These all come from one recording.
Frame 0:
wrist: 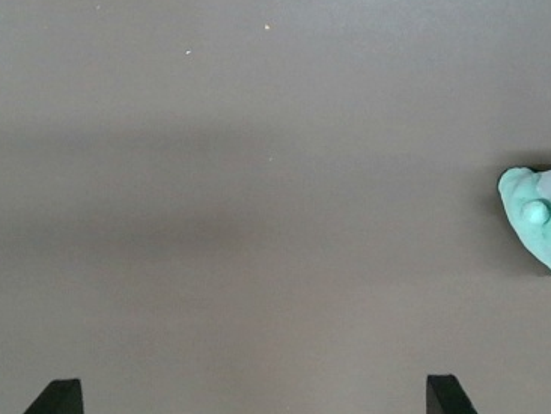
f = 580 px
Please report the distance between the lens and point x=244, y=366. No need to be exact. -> 68cm
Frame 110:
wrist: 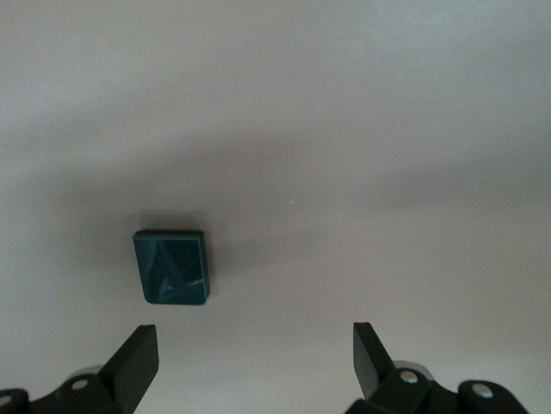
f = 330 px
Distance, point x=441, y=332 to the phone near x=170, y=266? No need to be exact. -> 30cm
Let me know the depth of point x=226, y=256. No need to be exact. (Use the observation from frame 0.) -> 64cm
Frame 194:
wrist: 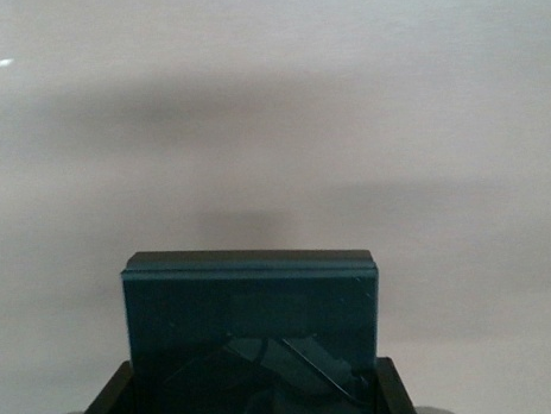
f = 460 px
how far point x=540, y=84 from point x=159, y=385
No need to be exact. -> 19cm
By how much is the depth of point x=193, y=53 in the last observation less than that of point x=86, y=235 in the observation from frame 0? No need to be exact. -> 44cm
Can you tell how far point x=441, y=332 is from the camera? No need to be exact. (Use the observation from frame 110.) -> 36cm
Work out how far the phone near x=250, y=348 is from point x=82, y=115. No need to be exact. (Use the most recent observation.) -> 13cm
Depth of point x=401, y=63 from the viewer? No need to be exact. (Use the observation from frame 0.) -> 58cm
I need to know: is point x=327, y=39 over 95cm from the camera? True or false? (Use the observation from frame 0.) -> False
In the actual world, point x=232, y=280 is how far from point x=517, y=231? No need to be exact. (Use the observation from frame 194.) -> 15cm
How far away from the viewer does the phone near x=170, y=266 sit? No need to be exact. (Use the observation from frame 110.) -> 35cm
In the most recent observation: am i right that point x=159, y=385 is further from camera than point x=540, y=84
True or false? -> False
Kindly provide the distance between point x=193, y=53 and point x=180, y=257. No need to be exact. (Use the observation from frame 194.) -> 10cm
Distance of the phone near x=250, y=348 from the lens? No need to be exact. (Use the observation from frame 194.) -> 14cm
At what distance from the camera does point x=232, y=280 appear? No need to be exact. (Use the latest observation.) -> 13cm
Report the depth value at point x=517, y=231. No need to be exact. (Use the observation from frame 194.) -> 21cm
